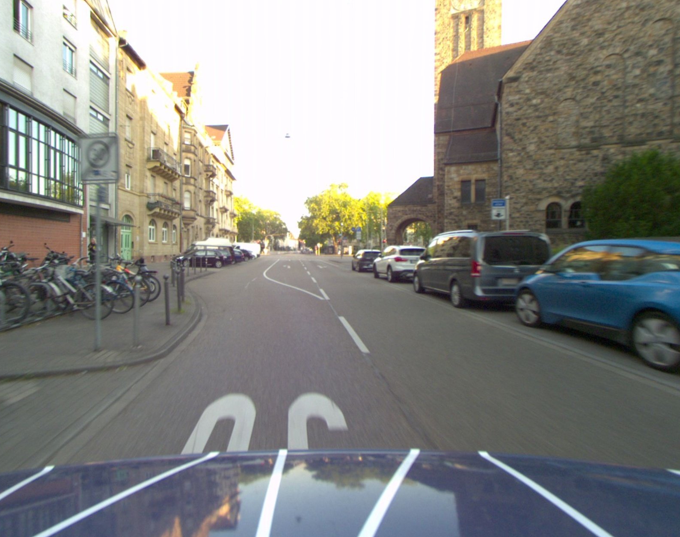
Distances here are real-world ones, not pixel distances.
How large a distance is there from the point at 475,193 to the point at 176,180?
1012 inches

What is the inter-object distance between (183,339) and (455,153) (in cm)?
2474

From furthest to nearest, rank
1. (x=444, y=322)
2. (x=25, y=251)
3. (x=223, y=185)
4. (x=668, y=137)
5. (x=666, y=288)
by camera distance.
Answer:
(x=223, y=185)
(x=668, y=137)
(x=25, y=251)
(x=444, y=322)
(x=666, y=288)

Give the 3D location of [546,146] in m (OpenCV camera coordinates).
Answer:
(10.52, -6.42, 22.08)

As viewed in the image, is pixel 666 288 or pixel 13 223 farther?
pixel 13 223

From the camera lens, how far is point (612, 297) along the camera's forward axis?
5.77m

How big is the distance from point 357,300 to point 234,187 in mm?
69219

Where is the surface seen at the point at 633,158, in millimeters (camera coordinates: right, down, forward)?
(13126, -5078, 19913)

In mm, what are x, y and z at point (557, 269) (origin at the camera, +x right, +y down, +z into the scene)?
(3441, -7, 6976)

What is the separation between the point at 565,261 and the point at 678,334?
2065 millimetres

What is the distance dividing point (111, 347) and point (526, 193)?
870 inches

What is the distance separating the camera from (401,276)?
16410 millimetres

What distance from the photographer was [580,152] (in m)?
21.7

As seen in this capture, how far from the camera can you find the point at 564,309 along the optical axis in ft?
21.9

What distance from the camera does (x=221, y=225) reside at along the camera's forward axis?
202 ft

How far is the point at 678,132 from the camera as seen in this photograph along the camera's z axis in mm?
20594

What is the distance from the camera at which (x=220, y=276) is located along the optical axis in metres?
22.8

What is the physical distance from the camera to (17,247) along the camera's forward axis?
1502 cm

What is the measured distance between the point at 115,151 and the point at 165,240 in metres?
32.3

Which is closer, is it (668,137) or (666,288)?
(666,288)

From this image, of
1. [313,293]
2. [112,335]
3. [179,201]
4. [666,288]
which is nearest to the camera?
[666,288]

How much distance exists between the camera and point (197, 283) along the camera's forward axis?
17839 millimetres

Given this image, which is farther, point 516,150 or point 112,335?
point 516,150
